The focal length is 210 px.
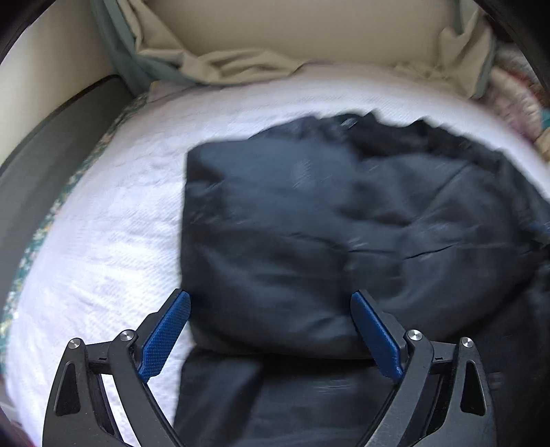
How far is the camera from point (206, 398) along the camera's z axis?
0.09 metres

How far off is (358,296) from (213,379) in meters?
0.09

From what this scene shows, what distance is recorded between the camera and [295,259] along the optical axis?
10.5 centimetres

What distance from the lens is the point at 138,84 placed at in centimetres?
58.6

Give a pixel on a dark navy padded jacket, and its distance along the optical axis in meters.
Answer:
(327, 224), 0.117 meters

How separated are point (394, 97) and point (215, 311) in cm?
49.0

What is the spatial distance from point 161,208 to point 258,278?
0.18 metres

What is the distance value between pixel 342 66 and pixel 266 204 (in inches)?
26.93

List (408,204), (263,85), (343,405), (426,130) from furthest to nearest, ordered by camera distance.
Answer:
(263,85) → (426,130) → (408,204) → (343,405)

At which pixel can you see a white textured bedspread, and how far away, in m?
(102,224), 0.240 m

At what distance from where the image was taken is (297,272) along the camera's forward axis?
104mm

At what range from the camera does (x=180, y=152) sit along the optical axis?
302mm

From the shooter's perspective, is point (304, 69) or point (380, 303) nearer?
point (380, 303)

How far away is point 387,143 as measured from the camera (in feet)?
0.59

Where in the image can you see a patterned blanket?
[516, 102]

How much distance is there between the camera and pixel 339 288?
0.343 ft

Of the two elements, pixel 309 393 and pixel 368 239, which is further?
pixel 368 239

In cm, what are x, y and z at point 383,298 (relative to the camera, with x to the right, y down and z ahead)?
(6.4, 3.6, 10.1)

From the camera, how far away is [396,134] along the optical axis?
0.645ft

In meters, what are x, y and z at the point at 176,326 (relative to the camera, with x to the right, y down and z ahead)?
(-0.047, 0.047, 0.093)
